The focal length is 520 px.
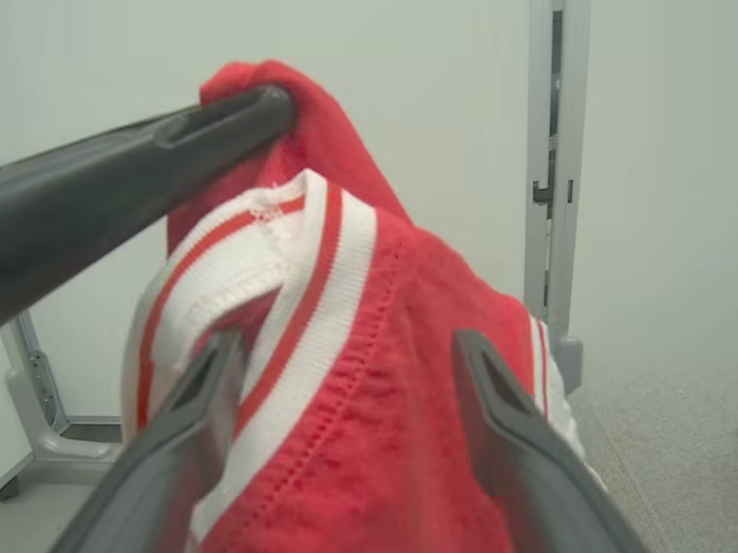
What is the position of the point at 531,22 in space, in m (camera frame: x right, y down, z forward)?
(0.230, -0.361, 0.771)

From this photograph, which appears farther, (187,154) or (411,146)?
(411,146)

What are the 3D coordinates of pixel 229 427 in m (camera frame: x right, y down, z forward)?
(-0.026, 0.029, 0.094)

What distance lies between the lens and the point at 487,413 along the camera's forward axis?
89 mm

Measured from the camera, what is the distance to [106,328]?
3.185 feet

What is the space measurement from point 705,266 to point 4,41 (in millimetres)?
1187

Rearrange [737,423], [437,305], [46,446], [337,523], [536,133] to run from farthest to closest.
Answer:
[46,446] > [536,133] > [737,423] > [437,305] > [337,523]

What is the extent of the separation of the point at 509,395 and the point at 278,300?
0.161 ft

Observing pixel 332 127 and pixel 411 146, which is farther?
pixel 411 146

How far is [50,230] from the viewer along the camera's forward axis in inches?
3.88

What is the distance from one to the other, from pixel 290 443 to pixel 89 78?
937 mm

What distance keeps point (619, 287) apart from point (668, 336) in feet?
0.385

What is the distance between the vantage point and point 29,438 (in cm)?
90.3

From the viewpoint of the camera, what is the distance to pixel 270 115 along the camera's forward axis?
0.122 meters

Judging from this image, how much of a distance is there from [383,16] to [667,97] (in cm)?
42.2

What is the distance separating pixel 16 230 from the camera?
0.315 ft

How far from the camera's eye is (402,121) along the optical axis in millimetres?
824

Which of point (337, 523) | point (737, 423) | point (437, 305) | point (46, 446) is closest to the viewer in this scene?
point (337, 523)

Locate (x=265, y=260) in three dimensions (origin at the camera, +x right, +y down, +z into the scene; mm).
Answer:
(-22, -3, 110)

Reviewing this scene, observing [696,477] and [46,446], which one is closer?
[696,477]

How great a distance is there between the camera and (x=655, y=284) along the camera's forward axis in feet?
2.776

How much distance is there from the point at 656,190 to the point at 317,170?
814 millimetres

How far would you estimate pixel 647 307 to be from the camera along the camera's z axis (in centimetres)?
85.8
